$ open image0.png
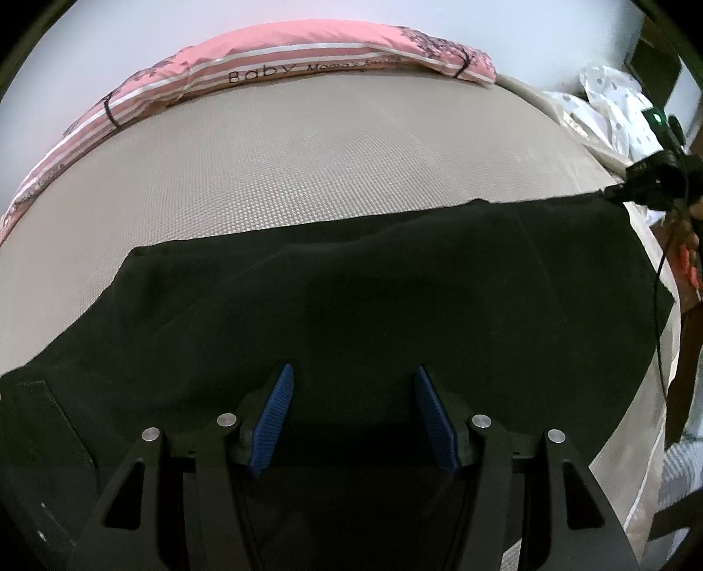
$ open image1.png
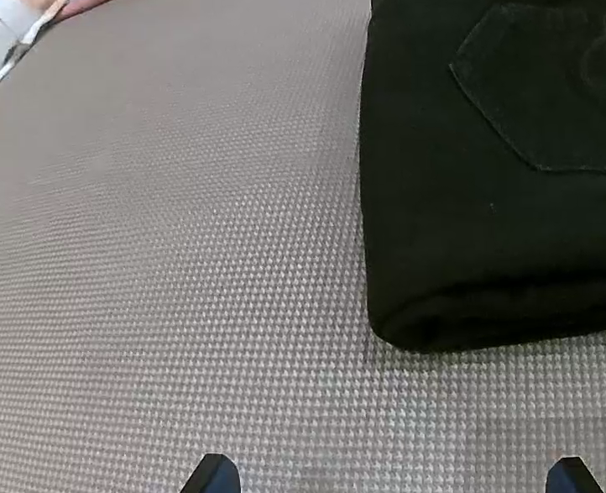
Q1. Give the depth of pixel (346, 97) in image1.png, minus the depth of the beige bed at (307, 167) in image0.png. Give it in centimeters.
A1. 5.8 cm

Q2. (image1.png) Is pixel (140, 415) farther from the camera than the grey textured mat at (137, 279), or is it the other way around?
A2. the grey textured mat at (137, 279)

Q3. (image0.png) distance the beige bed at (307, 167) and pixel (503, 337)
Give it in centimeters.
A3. 18.7 cm

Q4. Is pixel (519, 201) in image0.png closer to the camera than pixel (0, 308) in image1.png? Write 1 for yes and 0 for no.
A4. 1

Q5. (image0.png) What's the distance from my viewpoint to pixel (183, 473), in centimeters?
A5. 6.1 cm

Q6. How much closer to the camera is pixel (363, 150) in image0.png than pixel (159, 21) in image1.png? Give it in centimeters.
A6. 17.2 cm

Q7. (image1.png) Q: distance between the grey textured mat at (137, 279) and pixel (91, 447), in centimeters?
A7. 7.3 cm

